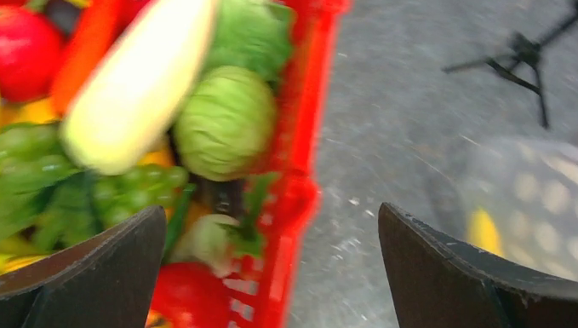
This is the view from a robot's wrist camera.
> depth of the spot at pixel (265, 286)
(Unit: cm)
21
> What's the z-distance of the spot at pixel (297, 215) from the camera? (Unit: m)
0.21
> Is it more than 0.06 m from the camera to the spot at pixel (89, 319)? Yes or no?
Yes
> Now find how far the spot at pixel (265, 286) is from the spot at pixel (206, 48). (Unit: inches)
8
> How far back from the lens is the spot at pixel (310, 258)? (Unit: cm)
45
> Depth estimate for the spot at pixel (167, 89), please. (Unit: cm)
27
